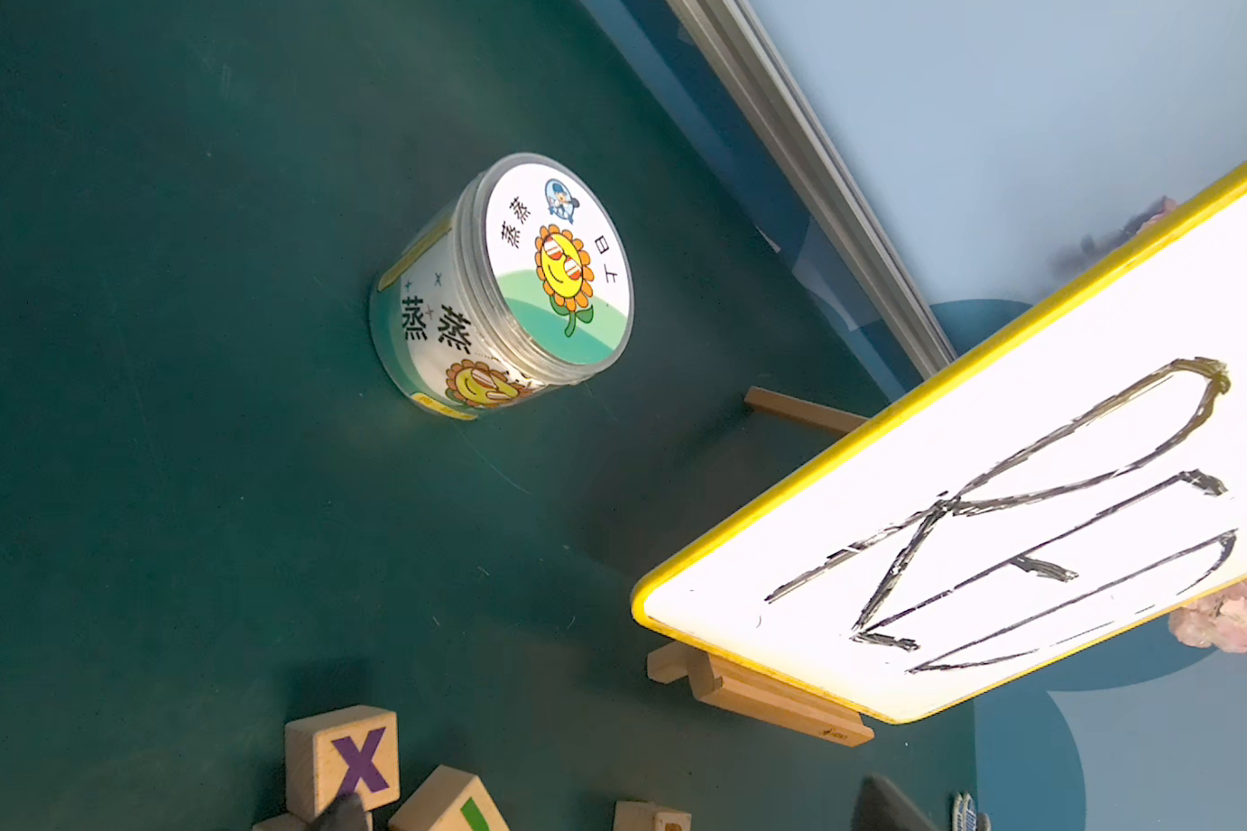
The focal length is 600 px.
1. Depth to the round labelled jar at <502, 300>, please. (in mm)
212
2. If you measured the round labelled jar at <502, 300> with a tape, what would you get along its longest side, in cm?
11.2
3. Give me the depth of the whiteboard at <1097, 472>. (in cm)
26.4
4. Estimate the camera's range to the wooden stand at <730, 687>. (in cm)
31.5
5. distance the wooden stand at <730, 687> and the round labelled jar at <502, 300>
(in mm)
218
